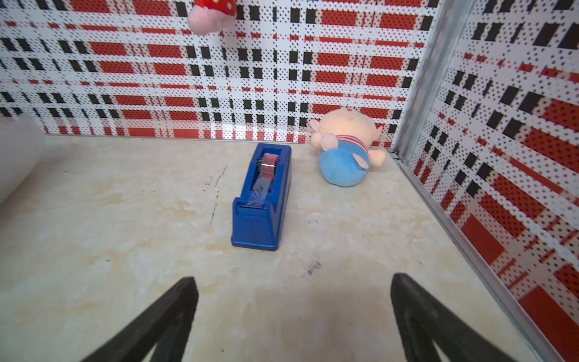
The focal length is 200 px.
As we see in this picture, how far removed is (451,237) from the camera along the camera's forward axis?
1.030 ft

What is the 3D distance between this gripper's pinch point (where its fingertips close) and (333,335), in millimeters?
147

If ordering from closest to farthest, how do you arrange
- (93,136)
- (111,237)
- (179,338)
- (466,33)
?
(179,338) → (111,237) → (466,33) → (93,136)

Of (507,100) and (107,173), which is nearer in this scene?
(507,100)

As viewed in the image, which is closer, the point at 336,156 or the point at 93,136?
the point at 336,156

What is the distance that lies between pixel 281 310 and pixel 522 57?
1.426 ft

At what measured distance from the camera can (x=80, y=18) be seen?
40.2 centimetres

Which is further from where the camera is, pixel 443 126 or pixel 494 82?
pixel 443 126

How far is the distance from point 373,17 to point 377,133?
0.691 ft

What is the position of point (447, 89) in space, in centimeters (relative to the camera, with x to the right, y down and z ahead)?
(30.6, -16.2, 39.5)

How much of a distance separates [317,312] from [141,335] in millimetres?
187

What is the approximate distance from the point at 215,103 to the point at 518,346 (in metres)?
0.610

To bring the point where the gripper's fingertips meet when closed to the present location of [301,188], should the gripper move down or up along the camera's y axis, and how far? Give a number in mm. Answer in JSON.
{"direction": "up", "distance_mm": 33}

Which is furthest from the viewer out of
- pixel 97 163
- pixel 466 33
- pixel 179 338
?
pixel 97 163

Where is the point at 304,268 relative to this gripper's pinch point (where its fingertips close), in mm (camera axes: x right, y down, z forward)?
(16, 54, 158)

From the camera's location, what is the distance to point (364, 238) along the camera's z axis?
295 millimetres

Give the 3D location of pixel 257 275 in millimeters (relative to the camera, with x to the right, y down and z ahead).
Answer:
(-40, 108, 242)

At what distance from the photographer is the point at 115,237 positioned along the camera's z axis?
0.271 m

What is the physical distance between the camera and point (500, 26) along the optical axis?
30.2 centimetres

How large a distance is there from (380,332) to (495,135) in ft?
1.041

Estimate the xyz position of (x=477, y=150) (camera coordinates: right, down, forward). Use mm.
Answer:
(306, -42, 332)

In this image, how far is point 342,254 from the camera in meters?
0.273

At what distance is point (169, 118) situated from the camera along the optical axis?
520 mm

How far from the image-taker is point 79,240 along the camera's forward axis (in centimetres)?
26.4

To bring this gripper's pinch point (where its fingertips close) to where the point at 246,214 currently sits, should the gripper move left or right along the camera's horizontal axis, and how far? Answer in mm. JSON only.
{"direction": "left", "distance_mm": 53}

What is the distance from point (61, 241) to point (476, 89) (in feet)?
2.128

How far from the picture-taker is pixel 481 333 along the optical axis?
21.2 centimetres
